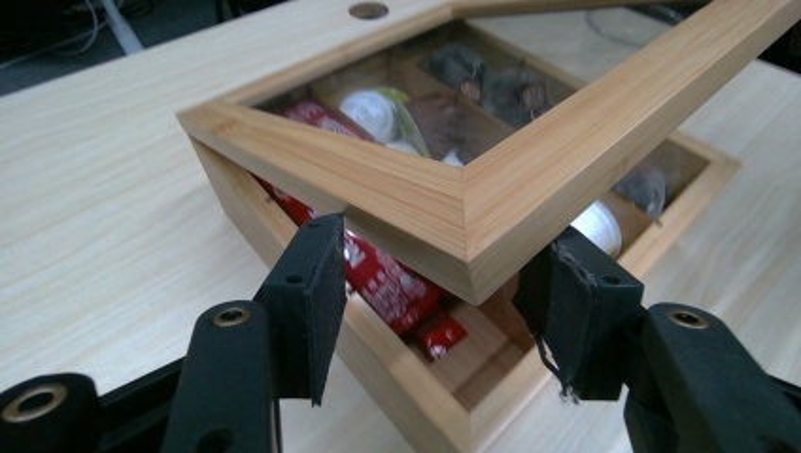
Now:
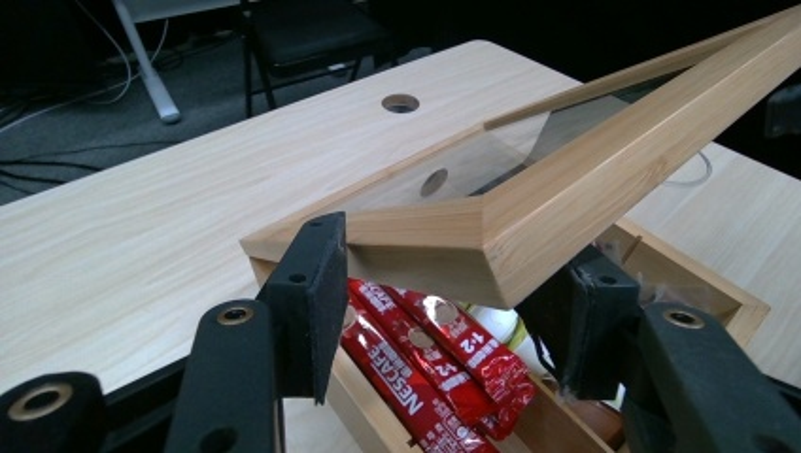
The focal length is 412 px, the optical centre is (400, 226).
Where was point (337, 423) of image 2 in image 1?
hidden
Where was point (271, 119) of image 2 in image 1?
[229, 30]
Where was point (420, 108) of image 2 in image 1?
[389, 15]
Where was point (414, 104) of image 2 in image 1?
[383, 12]
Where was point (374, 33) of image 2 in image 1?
out of view
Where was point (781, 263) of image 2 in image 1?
[760, 150]
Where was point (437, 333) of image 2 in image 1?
hidden
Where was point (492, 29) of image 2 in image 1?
out of view
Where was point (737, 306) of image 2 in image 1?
[705, 164]
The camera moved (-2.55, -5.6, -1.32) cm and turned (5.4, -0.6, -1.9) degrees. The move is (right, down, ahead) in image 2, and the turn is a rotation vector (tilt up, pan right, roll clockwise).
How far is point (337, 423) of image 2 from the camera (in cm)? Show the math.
Match in image 1: hidden, so can't triangulate
Depth ≈ 26.2 cm
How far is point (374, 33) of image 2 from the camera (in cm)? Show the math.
Match in image 1: out of view, so can't triangulate
Depth ≈ 122.4 cm
